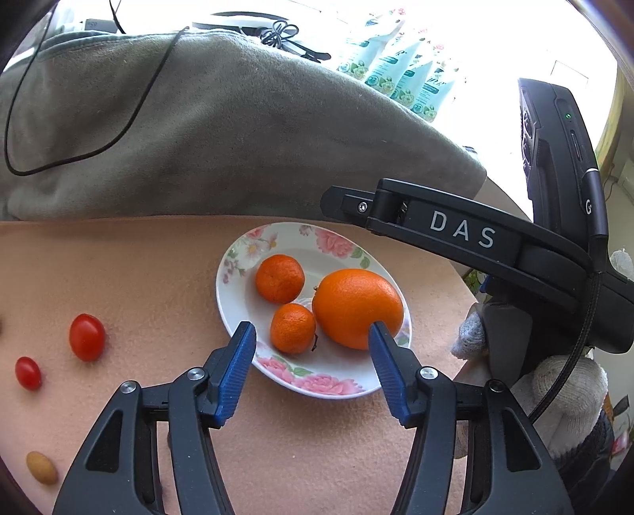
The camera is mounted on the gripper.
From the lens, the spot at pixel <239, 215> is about 9.9in away.
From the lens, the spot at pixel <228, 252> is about 7.6in away.
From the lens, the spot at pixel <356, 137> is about 8.9in away.
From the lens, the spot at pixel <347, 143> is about 9.0in away.
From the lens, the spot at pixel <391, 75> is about 13.1in away.
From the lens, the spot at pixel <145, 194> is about 6.9in away.
